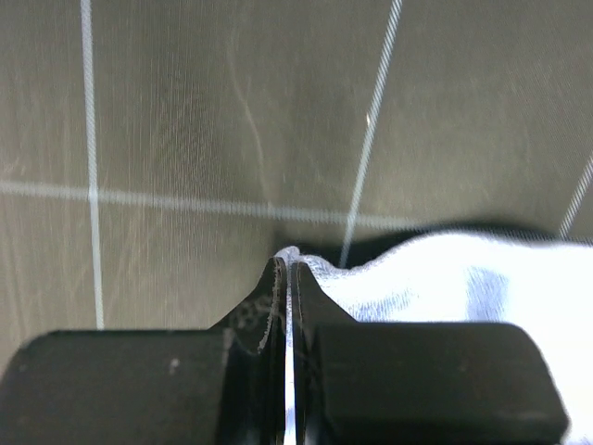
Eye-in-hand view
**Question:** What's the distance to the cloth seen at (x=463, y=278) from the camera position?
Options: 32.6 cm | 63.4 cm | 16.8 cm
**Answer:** 16.8 cm

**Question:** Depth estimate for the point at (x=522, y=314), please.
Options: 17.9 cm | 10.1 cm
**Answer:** 17.9 cm

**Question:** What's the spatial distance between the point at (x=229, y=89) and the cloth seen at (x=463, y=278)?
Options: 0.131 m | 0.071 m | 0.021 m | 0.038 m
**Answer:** 0.131 m

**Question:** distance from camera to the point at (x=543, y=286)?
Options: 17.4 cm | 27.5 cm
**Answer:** 17.4 cm

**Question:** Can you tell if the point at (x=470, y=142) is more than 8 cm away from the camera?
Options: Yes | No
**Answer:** Yes

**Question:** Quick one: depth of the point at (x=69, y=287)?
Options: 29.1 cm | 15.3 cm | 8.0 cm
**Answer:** 15.3 cm

